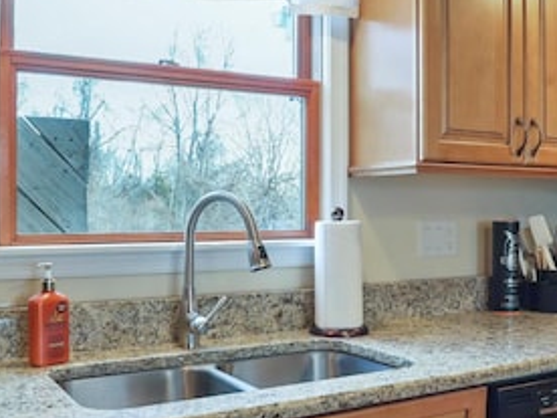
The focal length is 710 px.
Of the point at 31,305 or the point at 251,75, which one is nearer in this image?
the point at 31,305

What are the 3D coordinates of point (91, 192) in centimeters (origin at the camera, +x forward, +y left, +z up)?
(184, 48, 4)

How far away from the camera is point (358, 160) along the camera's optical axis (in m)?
2.12

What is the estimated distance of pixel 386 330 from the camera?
2.04 meters

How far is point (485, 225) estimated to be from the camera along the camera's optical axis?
2.42m

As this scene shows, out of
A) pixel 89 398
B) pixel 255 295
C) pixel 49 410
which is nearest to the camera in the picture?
pixel 49 410

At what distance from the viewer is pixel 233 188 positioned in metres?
2.04

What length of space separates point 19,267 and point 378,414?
2.94ft

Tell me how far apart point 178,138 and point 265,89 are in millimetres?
305

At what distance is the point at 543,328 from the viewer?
202cm

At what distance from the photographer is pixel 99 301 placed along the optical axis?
1771 mm

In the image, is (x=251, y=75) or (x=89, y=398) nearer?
(x=89, y=398)

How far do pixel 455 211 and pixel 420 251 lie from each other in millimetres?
201

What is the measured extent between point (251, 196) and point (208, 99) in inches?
12.0

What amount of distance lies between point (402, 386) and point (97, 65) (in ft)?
3.59

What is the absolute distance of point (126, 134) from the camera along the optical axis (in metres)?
1.88

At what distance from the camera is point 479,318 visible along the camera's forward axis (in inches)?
87.5

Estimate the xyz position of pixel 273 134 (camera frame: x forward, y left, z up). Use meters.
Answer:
(2.10, 0.01, 0.22)

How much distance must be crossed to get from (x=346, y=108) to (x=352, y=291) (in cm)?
57

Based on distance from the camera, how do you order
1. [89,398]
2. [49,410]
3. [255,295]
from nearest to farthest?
1. [49,410]
2. [89,398]
3. [255,295]

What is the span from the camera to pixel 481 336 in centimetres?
192

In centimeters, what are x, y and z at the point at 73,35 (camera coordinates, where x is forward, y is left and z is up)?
(182, 52, 45)

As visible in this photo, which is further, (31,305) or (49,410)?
(31,305)
